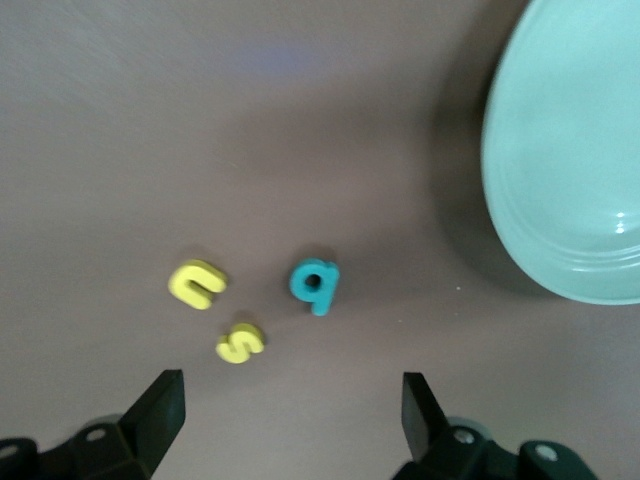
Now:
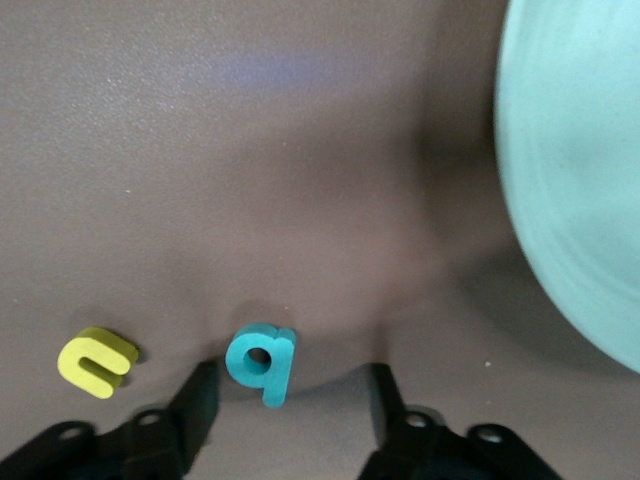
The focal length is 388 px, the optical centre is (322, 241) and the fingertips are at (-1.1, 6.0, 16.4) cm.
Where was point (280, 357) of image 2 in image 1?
[328, 281]
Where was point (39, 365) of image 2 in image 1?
[150, 286]
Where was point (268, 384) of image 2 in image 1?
[318, 299]
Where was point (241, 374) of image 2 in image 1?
[299, 292]
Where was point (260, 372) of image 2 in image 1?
[312, 291]
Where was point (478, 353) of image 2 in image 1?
[452, 280]
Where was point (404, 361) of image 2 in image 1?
[403, 285]
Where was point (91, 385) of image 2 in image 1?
[193, 299]
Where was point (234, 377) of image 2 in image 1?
[294, 294]
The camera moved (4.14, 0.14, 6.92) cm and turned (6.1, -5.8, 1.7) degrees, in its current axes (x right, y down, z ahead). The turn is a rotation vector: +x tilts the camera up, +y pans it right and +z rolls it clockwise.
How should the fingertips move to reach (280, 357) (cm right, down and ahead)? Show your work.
Same point in image 1: (328, 281)
Lens distortion: small
Corrected for the turn = (328, 281) rotated by (-6.1, 5.8, -1.7) degrees = (370, 323)
Shift in x = 370 - 280 = 90 px
Pixels from centre = 370 - 322 = 48 px
Depth = (focal length · move right - pixels from centre · move ahead) / shift = (388 · 4.14 - 48 · 6.92) / 90 = (1606.32 - 332.16) / 90 = 1274.16 / 90 = 14.2 cm
Right of the camera = (x - centre x) · depth / focal length = (280 - 322) · 14.2 / 388 = -1.5 cm
Down from the camera = (y - centre y) · depth / focal length = (357 - 241) · 14.2 / 388 = 4.2 cm
Offset = (right, down, depth) - fingertips = (-1.5, 4.2, 14.2) - (-1.1, 6.0, 16.4) = (-0.4, -1.8, -2.2) cm
Is that point where the fingertips would close? no
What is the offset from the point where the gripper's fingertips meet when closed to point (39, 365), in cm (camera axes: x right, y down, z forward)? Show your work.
Same point in image 1: (150, 286)
Lens distortion: small
Corrected for the turn = (150, 286) rotated by (-6.1, 5.8, -1.7) degrees = (194, 330)
Shift in x = 194 - 39 = 155 px
Pixels from centre = 194 - 322 = -128 px
Depth = (focal length · move right - pixels from centre · move ahead) / shift = (388 · 4.14 - (-128) · 6.92) / 155 = (1606.32 - (-885.76)) / 155 = 2492.08 / 155 = 16.1 cm
Right of the camera ≈ -11.9 cm
Down from the camera ≈ 5.2 cm
Offset = (right, down, depth) - fingertips = (-11.9, 5.2, 16.1) - (-1.1, 6.0, 16.4) = (-10.8, -0.8, -0.3) cm
Is that point where the fingertips would close? no
